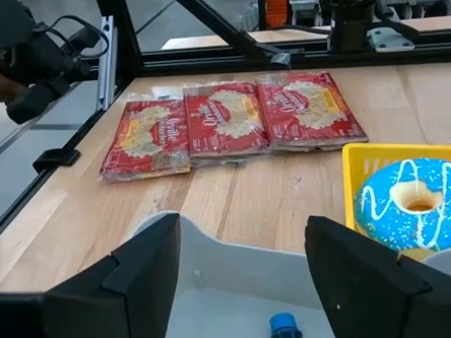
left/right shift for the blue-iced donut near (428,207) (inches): right by 5.2
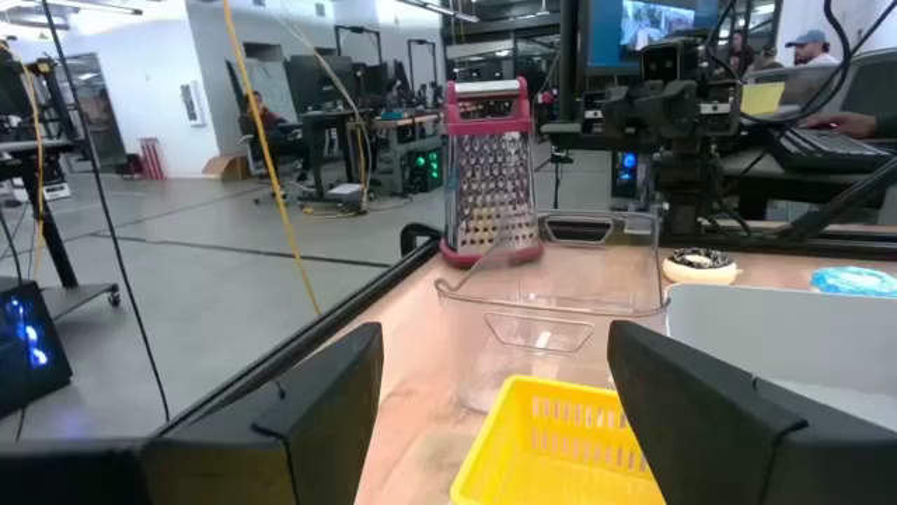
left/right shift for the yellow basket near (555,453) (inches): right by 2.4
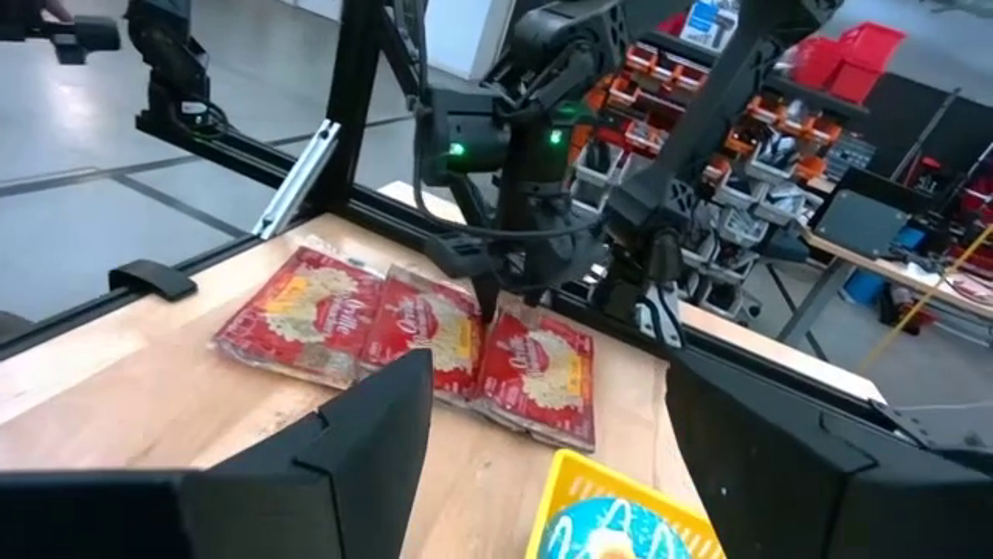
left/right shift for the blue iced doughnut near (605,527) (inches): right by 1.8
